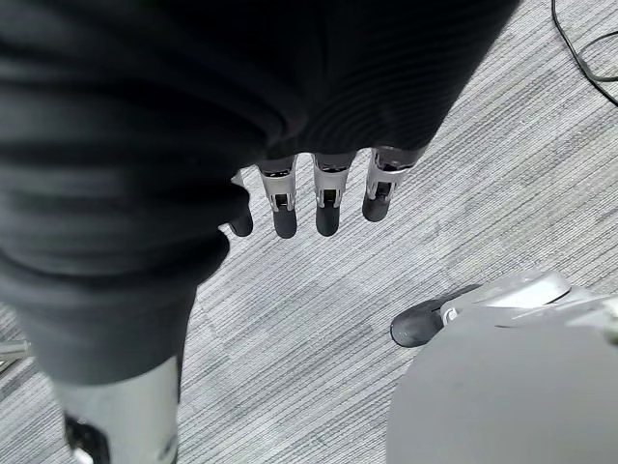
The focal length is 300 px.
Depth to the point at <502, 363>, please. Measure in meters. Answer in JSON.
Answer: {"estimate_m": 0.167}
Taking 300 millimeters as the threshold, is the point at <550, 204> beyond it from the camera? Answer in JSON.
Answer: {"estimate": true}
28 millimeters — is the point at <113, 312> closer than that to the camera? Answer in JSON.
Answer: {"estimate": false}
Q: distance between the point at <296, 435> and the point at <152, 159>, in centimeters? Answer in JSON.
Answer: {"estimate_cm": 74.9}
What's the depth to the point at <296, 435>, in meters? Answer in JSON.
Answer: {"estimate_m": 0.669}
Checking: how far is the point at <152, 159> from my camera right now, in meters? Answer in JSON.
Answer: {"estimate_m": 0.052}
